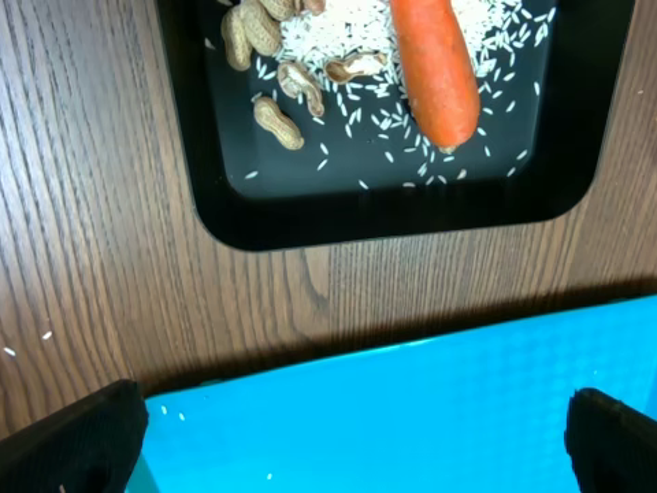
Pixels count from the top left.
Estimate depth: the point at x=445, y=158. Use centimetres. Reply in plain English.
The camera is 23.2 centimetres from the point at x=445, y=158.

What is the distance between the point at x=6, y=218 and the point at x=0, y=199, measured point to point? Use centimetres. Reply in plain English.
Estimated: 1.0 centimetres.

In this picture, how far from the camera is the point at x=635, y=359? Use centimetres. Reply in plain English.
It's about 32.3 centimetres away.

